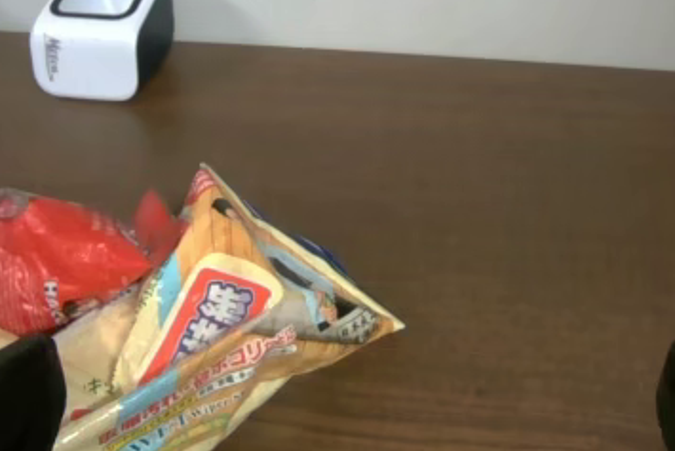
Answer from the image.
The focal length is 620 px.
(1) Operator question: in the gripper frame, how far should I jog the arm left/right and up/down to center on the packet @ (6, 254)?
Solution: left 154 mm, down 83 mm
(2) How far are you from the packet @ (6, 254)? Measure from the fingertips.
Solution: 231 mm
